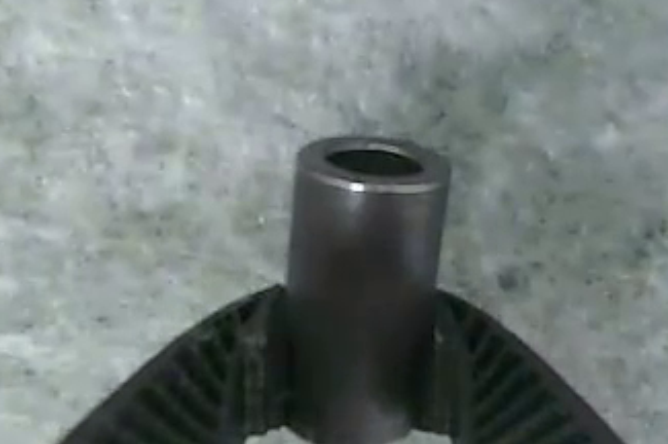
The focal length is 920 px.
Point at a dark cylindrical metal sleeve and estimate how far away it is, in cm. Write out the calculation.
Pixel: (368, 194)
Edge pixels: (285, 285), (435, 301)
Apparent span = sqrt((435 - 285)^2 + (301 - 285)^2) = 151 px
Physical span: about 1.9 cm
Distance from the camera = focal length * physical span / apparent span = 920 * 1.9 / 151 = 11.6 cm
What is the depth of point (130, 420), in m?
0.098
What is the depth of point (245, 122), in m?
0.132
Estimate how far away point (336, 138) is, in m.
0.125
